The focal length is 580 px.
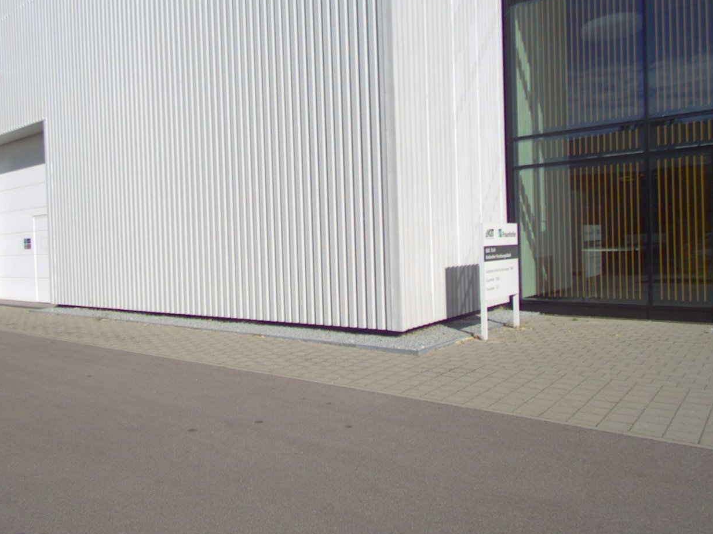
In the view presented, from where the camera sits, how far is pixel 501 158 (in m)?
10.4

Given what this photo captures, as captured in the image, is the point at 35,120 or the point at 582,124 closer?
the point at 582,124

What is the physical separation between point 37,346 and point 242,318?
311cm

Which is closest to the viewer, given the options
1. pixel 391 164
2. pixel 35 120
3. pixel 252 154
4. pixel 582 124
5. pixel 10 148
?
pixel 391 164

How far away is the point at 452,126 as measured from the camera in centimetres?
879

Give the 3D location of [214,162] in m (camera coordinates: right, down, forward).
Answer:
(-2.39, -1.71, 9.44)

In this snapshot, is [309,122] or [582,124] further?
[582,124]

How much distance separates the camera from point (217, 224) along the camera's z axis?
9403mm

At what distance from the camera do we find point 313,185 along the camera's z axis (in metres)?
8.28

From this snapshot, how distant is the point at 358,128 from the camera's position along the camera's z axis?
7.78 meters

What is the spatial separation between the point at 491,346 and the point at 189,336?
4.32 metres

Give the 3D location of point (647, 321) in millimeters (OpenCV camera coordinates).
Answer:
(4303, 781, 9282)

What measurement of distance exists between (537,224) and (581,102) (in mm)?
2616

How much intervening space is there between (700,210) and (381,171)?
4.88 meters

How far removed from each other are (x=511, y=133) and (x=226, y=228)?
537 centimetres

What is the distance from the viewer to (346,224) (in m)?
8.00

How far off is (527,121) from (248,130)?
5642 mm

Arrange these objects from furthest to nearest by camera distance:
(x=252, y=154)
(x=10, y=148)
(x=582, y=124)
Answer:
(x=10, y=148)
(x=582, y=124)
(x=252, y=154)

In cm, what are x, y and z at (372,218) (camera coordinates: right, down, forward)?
(19, -63, 773)

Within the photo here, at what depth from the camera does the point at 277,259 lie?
870 cm

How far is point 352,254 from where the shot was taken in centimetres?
793

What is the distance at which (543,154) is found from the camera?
10.3m

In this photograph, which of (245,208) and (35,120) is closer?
(245,208)
